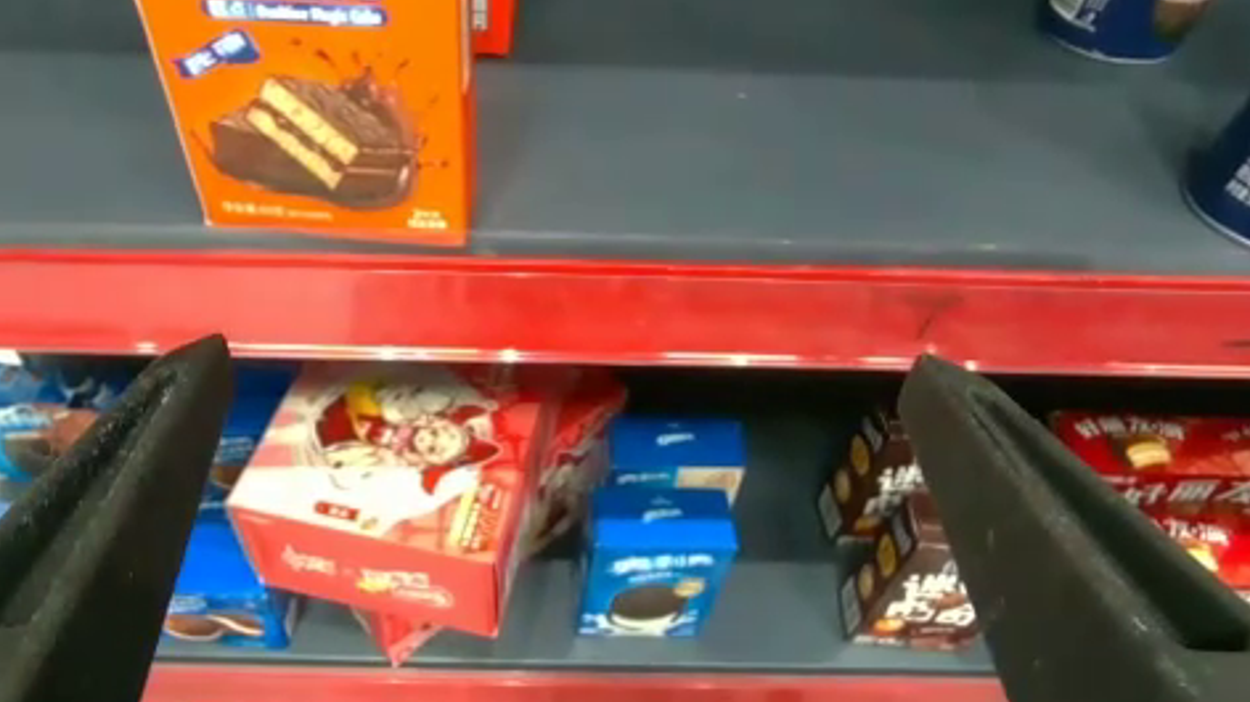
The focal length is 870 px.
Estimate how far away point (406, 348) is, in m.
0.344
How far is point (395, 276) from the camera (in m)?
0.330
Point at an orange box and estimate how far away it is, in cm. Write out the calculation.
Position in the image: (305, 27)
Edges: (168, 91), (470, 91)
Apparent span = 470 − 168 = 302 px
Physical span ≈ 10.2 cm
Depth = focal length × physical span / apparent span = 870 × 10.2 / 302 = 29.4 cm
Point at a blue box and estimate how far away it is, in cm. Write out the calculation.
Position in the image: (666, 541)
Edges: (589, 560), (729, 566)
Apparent span = √((729 − 589)² + (566 − 560)²) = 140 px
Physical span ≈ 9.7 cm
Depth = focal length × physical span / apparent span = 870 × 9.7 / 140 = 60.3 cm
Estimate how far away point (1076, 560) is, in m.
0.089
